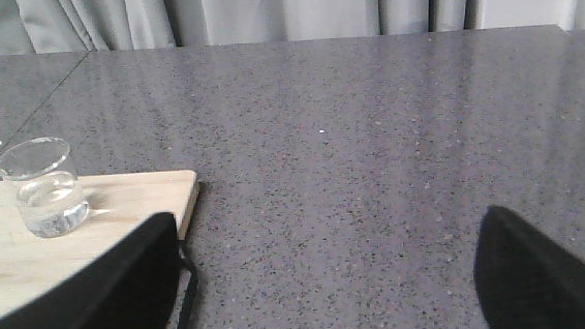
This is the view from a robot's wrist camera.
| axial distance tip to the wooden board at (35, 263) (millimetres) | 209 |
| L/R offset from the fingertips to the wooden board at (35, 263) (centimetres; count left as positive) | 21.2 |
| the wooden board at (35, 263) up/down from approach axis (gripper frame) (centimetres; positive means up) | -16.3 |
